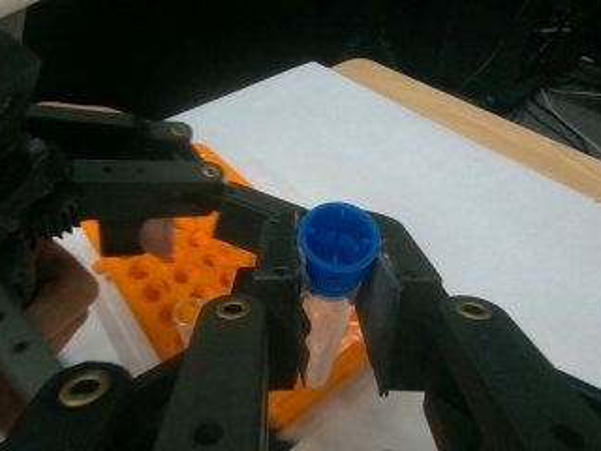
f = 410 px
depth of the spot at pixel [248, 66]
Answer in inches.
About 48.1 inches from the camera.
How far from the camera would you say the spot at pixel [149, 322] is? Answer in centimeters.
That's 24.4 centimeters.
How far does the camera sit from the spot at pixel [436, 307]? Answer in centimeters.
Its depth is about 7.2 centimeters.
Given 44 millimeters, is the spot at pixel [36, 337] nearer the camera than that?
no
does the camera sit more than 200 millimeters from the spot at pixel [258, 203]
no
